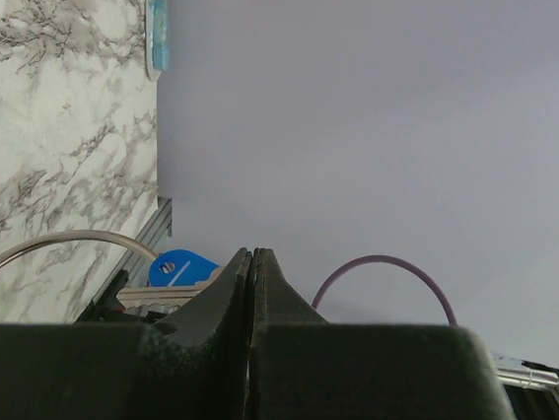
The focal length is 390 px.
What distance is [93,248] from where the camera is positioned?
481 mm

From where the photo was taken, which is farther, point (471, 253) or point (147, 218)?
point (471, 253)

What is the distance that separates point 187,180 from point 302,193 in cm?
21.6

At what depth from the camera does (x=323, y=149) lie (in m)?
0.665

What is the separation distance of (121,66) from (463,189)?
0.570 meters

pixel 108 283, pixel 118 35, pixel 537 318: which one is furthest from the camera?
pixel 537 318

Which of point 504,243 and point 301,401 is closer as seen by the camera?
point 301,401

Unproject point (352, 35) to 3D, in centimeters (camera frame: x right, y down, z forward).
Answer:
(10.9, -26.2, 57.6)

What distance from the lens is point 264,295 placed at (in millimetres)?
94

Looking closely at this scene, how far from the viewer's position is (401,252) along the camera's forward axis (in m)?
0.748

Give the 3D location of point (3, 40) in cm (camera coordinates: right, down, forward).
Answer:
(-20.3, -12.4, 27.6)

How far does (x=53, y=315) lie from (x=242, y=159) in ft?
1.282

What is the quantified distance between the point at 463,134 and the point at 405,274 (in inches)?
11.57

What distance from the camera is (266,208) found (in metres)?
0.736

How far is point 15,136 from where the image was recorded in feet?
1.001

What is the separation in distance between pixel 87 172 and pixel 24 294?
0.146m

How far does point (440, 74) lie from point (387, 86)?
0.078m

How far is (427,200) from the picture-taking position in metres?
0.689

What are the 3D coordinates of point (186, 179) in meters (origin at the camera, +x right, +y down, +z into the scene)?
(-0.175, -0.057, 0.725)

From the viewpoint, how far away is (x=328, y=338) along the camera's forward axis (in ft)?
0.109

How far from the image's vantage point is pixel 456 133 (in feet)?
2.055

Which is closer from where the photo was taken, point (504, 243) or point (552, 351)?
point (504, 243)

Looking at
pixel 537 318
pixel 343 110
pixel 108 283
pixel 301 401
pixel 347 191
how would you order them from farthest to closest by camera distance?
pixel 537 318 → pixel 347 191 → pixel 343 110 → pixel 108 283 → pixel 301 401
